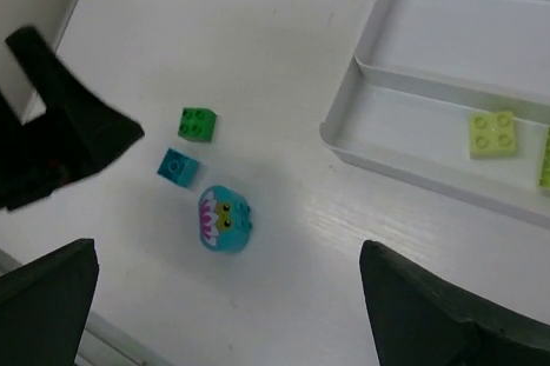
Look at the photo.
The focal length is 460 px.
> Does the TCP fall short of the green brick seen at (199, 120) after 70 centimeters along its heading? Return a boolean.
false
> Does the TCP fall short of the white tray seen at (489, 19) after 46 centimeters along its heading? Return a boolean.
false
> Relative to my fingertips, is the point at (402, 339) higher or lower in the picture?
lower
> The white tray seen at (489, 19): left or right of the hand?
right
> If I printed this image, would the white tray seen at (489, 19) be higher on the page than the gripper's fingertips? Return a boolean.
true
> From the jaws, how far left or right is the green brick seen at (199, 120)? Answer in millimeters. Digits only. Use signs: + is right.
-43
